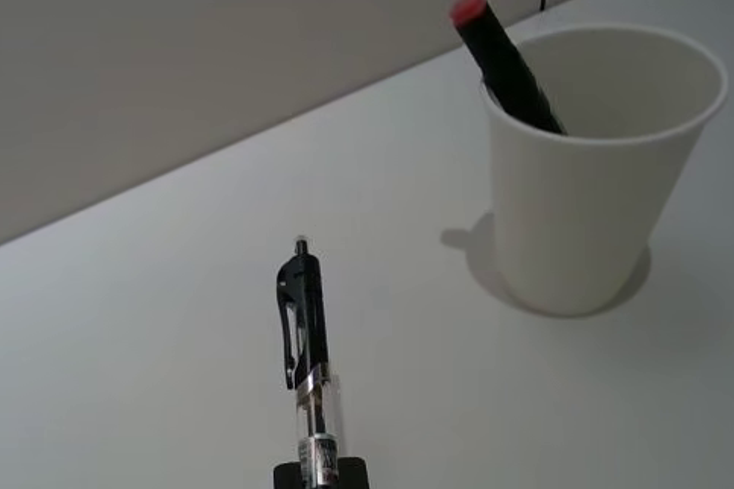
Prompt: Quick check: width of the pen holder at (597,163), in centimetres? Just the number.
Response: 9.2

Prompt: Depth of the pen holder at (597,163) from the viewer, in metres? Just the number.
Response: 0.243

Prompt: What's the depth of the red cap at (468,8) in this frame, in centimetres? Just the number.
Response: 25.6

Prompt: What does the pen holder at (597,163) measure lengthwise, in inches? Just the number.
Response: 5.4

